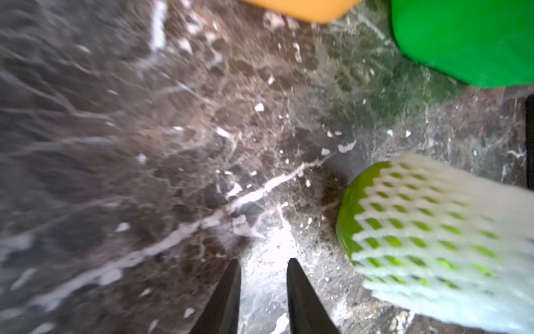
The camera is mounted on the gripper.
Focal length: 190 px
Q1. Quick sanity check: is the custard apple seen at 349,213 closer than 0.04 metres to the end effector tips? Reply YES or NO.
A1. NO

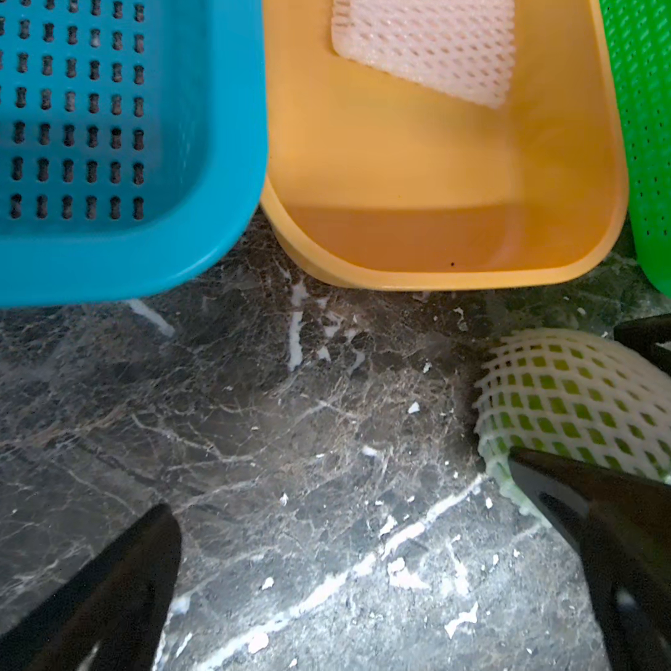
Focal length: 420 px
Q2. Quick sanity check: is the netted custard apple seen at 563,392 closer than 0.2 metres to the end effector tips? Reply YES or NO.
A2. YES

